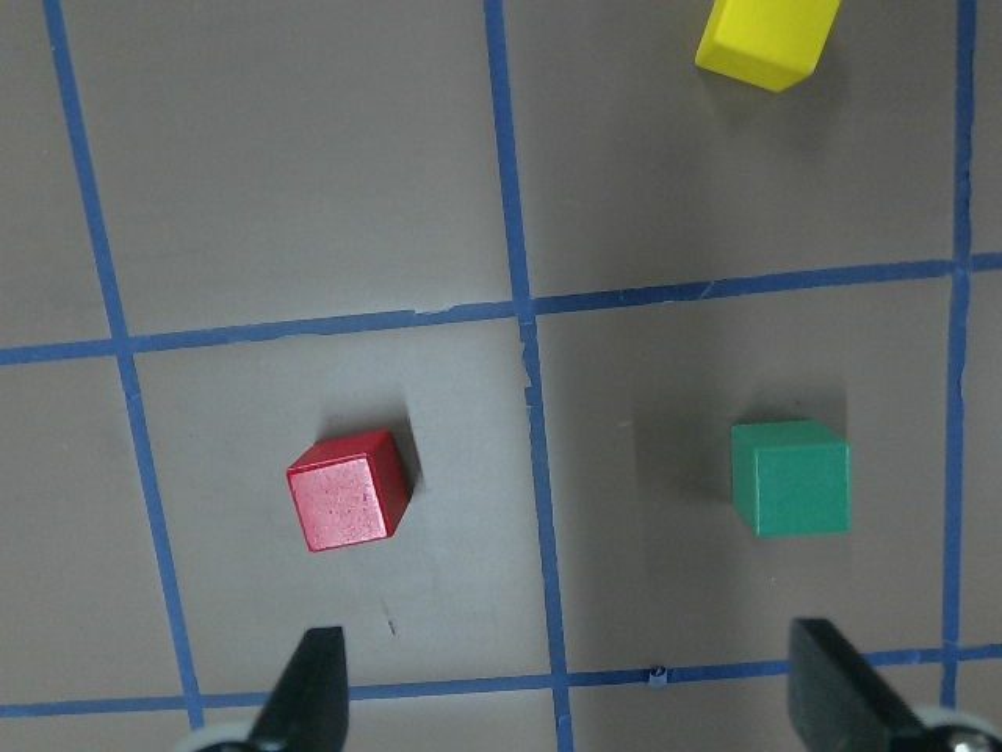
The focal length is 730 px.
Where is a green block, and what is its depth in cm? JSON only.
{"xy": [788, 466], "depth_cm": 37.5}
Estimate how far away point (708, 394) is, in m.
0.420
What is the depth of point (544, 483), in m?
0.436
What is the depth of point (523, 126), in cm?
39.7
